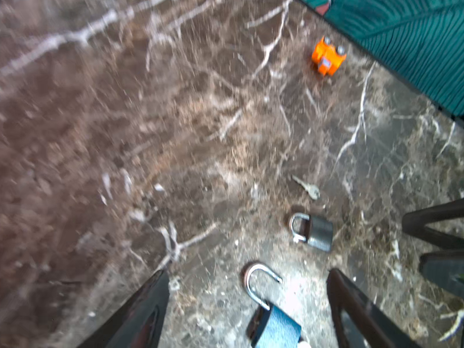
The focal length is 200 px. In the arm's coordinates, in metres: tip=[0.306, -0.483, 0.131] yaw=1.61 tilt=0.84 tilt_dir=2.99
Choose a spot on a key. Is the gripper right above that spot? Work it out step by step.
Key: pixel (312, 190)
Spot straight below the gripper: (221, 262)
Gap right in the picture ≈ 0.108 m
Gap up in the picture ≈ 0.072 m
Picture right, in the arm's axes = (cos(yaw), sin(yaw)) = (cos(1.61), sin(1.61)) = (-0.039, 0.999)
Picture up, in the arm's axes = (-sin(yaw), cos(yaw)) = (-0.999, -0.039)
Move = gap right × picture right + gap up × picture up = 0.108 × (-0.039, 0.999) + 0.072 × (-0.999, -0.039) = (-0.076, 0.105) m
New position = tip + move = (0.306, -0.483) + (-0.076, 0.105) = (0.230, -0.378) m
Length of the move = √((-0.076)² + 0.105²) = 0.130 m
Lined up (within 0.02 m)? 0.130 ≥ 0.02, so no
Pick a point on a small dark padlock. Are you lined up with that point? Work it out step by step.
Small dark padlock: pixel (318, 227)
Spot straight below the gripper: (221, 262)
Gap right in the picture ≈ 0.105 m
Gap up in the picture ≈ 0.031 m
Picture right, in the arm's axes = (cos(yaw), sin(yaw)) = (cos(1.61), sin(1.61)) = (-0.039, 0.999)
Picture up, in the arm's axes = (-sin(yaw), cos(yaw)) = (-0.999, -0.039)
Move = gap right × picture right + gap up × picture up = 0.105 × (-0.039, 0.999) + 0.031 × (-0.999, -0.039) = (-0.035, 0.104) m
New position = tip + move = (0.306, -0.483) + (-0.035, 0.104) = (0.271, -0.379) m
Length of the move = √((-0.035)² + 0.104²) = 0.110 m
Lined up (within 0.02 m)? 0.110 ≥ 0.02, so no
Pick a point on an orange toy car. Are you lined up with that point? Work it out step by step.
Orange toy car: pixel (328, 57)
Spot straight below the gripper: (221, 262)
Gap right in the picture ≈ 0.139 m
Gap up in the picture ≈ 0.247 m
Picture right, in the arm's axes = (cos(yaw), sin(yaw)) = (cos(1.61), sin(1.61)) = (-0.039, 0.999)
Picture up, in the arm's axes = (-sin(yaw), cos(yaw)) = (-0.999, -0.039)
Move = gap right × picture right + gap up × picture up = 0.139 × (-0.039, 0.999) + 0.247 × (-0.999, -0.039) = (-0.252, 0.129) m
New position = tip + move = (0.306, -0.483) + (-0.252, 0.129) = (0.054, -0.354) m
Length of the move = √((-0.252)² + 0.129²) = 0.283 m
Lined up (within 0.02 m)? 0.283 ≥ 0.02, so no
